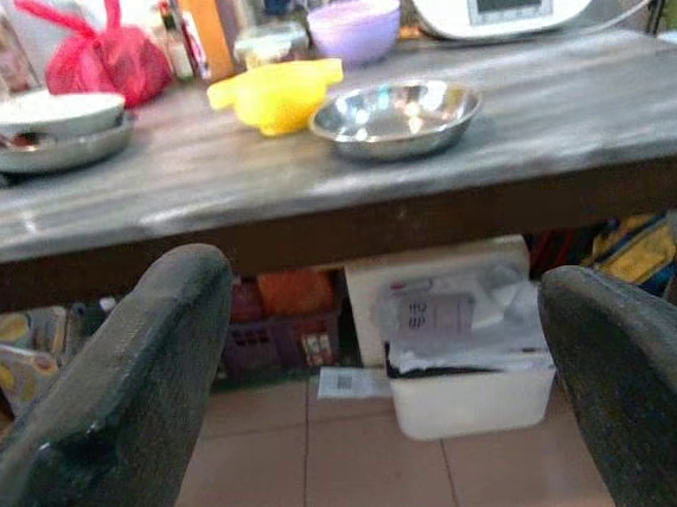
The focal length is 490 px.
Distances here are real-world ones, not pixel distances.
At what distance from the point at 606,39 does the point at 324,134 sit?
1.608 ft

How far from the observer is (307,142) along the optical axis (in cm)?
47.7

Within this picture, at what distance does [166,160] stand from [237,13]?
0.530 meters

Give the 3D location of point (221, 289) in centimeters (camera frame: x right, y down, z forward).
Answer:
(-2.3, 0.7, 9.5)

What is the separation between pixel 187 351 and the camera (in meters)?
0.076

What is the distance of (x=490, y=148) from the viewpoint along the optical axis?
0.403m

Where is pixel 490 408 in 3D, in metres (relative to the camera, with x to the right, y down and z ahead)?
(0.296, 0.302, 0.931)

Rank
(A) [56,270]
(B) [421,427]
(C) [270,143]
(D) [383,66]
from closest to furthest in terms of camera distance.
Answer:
(A) [56,270] → (C) [270,143] → (D) [383,66] → (B) [421,427]

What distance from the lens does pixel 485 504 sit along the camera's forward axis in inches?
33.89

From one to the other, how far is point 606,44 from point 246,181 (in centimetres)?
53.8

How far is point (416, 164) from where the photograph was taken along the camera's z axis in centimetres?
39.5

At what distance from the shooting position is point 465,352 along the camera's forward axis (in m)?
0.827

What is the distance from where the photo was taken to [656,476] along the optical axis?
2.54 inches

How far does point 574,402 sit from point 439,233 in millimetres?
333

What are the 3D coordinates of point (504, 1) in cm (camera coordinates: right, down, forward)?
(24.5, -37.3, 69.1)

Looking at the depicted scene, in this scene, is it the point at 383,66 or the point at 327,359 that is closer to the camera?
the point at 383,66

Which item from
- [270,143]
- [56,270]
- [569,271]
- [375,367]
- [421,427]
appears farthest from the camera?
[375,367]

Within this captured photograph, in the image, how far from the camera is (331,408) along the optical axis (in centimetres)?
109.0

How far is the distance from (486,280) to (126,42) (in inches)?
29.52

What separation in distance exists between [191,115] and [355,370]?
730mm

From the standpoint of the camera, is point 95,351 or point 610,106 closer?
point 95,351

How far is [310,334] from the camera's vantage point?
110.3cm

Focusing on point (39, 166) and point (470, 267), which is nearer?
point (39, 166)
